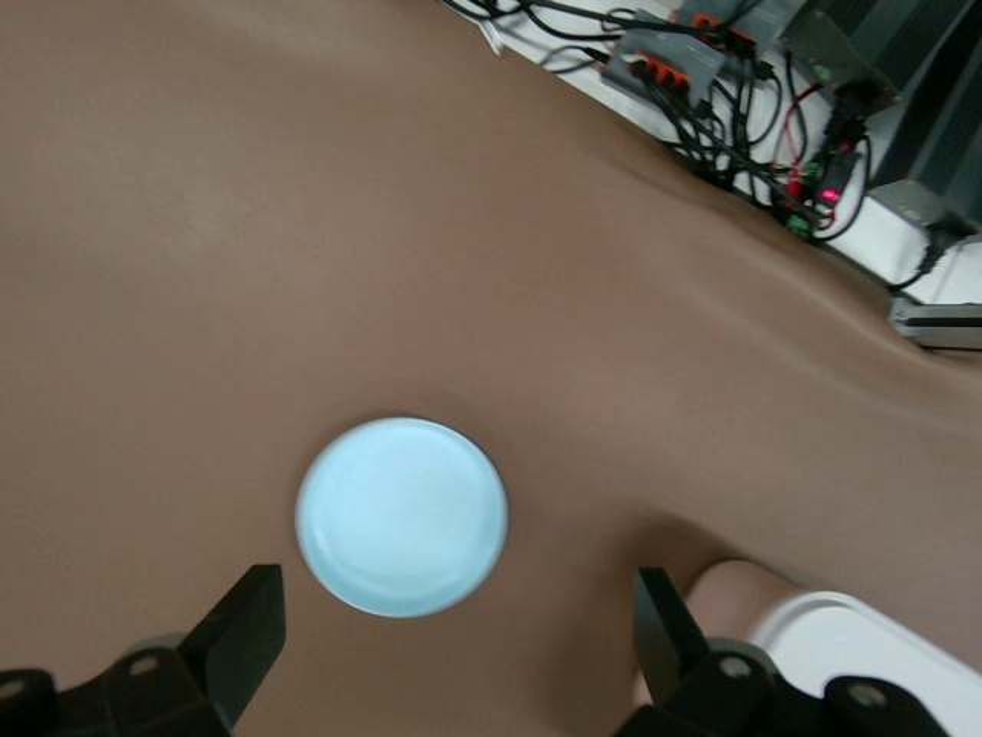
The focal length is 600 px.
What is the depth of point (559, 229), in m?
0.56
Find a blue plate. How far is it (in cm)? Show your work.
Pixel: (401, 516)
Edge pixels: (295, 518), (507, 518)
Size in pixels = 507 - 295 = 212 px
Real size ≈ 19.3 cm
Distance from the camera = focal length × real size / size in pixels = 600 × 19.3 / 212 = 54.6 cm
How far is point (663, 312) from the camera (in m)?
0.59
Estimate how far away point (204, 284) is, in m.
0.52
